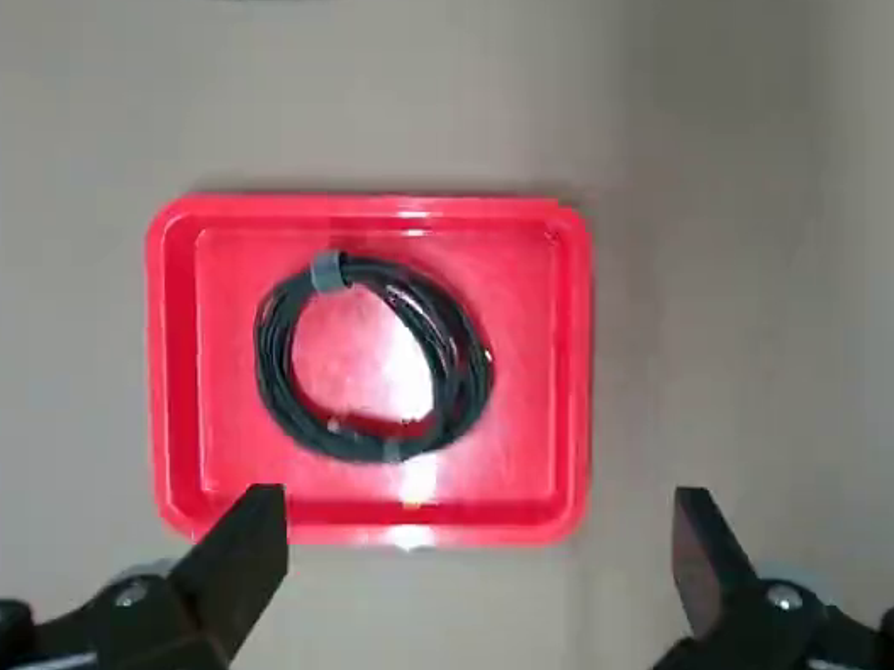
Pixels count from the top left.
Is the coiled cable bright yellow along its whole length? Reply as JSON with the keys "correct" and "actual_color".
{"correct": false, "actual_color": "black"}
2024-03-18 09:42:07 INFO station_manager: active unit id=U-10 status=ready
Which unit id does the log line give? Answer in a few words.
U-10
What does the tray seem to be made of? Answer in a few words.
Shiny plastic, it seems.
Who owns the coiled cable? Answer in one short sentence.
I can't tell from the photo who owns the cable.
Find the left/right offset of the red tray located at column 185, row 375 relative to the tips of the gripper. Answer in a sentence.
The sideways correction needed to align the end effector with the red tray located at column 185, row 375 is 26.3 cm left.
